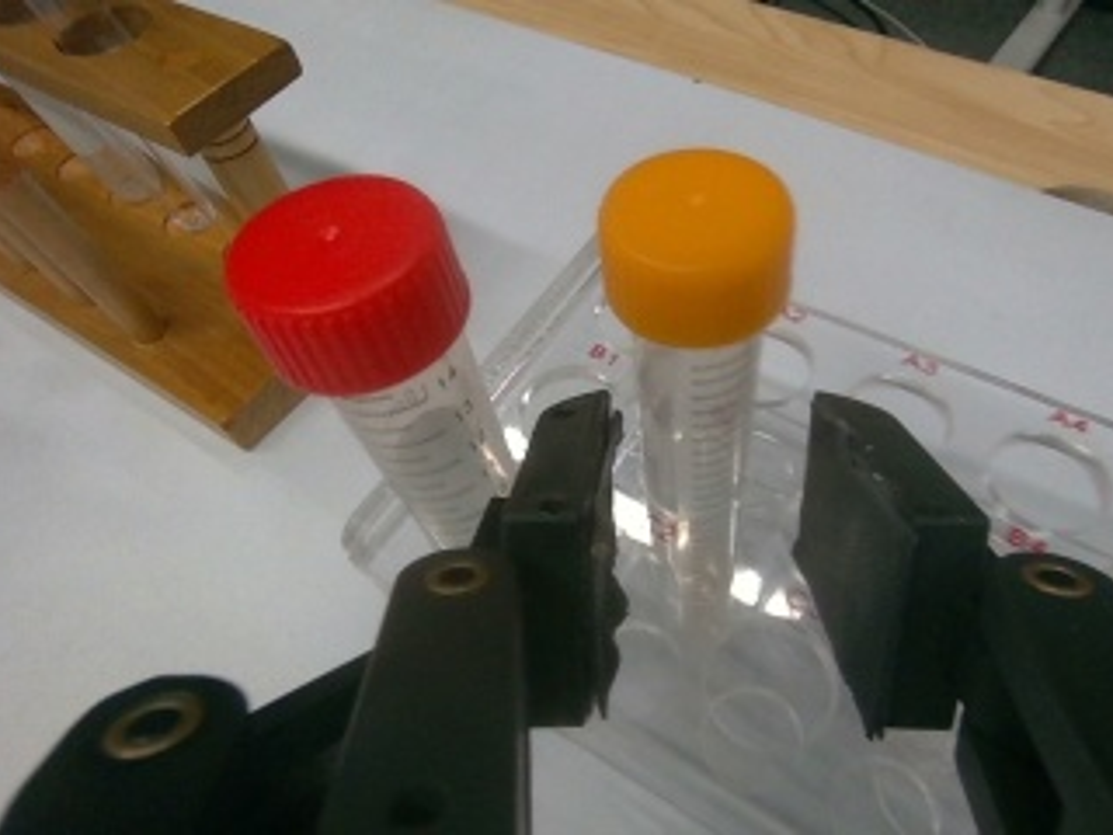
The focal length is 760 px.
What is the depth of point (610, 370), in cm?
13.2
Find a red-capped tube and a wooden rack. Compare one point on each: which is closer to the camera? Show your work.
Red-capped tube: pixel (356, 328), depth ≈ 6.7 cm
Wooden rack: pixel (92, 106), depth ≈ 17.1 cm
Depths: 6.7 < 17.1
Answer: red-capped tube
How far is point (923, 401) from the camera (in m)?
0.126
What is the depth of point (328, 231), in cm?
7.0
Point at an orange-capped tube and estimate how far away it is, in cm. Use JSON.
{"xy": [697, 328], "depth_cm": 7.9}
